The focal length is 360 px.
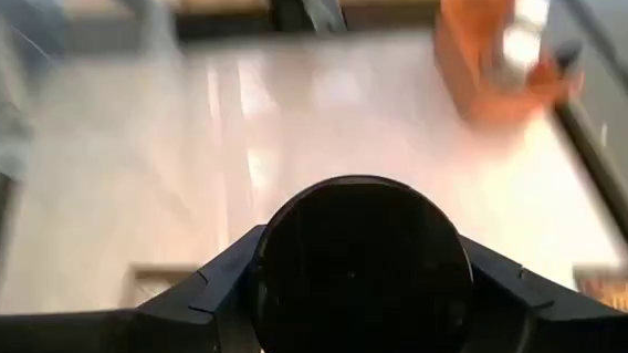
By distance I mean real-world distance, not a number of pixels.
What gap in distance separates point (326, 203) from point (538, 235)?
45.9cm

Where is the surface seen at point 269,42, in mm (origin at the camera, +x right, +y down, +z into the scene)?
(-71, -212, 569)

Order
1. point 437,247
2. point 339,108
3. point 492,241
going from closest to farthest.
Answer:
point 437,247
point 492,241
point 339,108

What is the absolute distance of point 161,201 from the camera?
436mm

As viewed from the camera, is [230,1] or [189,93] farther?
[230,1]

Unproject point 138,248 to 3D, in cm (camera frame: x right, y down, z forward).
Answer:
(-20.0, 8.2, 40.9)

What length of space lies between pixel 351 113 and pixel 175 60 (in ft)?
0.912

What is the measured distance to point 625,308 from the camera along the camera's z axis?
39.1 centimetres

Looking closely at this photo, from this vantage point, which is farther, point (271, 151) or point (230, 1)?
point (230, 1)

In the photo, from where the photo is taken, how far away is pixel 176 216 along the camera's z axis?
428 mm

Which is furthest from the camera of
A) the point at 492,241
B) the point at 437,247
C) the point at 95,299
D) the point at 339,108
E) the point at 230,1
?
the point at 230,1

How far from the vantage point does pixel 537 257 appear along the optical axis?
424mm

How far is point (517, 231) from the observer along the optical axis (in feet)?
1.438

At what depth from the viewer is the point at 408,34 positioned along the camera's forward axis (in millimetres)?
591

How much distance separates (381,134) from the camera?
1.630ft

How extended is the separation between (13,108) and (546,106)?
0.663m

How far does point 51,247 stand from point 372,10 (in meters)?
0.569

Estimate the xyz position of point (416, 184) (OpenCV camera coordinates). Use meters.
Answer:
(0.132, 0.010, 0.463)

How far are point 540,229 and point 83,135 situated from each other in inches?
23.66

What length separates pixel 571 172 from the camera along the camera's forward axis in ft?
1.577

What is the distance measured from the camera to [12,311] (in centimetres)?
37.2

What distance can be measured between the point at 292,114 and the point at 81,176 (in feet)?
0.921

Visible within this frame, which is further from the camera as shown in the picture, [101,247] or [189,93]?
[189,93]
